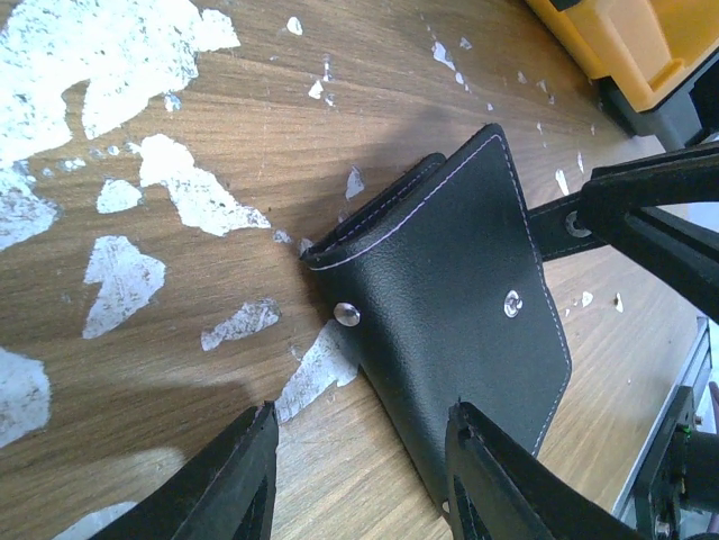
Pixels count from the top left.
From where this photo was taken, how far away is the surface at column 699, row 159?
123 millimeters

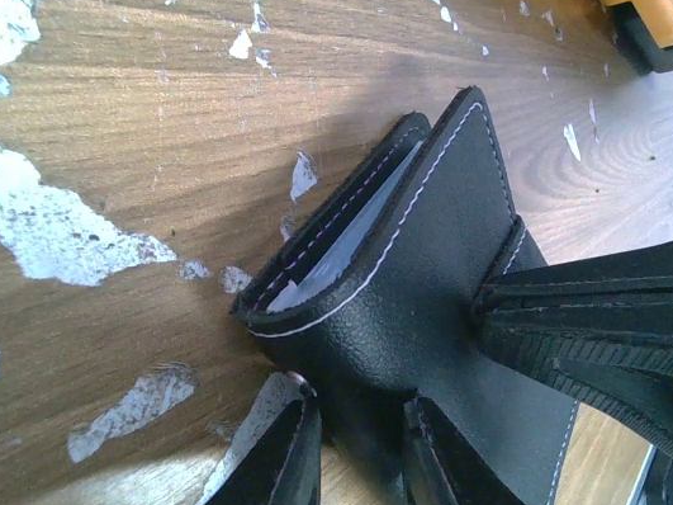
From where this photo was taken, how far away is the surface at column 39, row 476?
66 millimeters

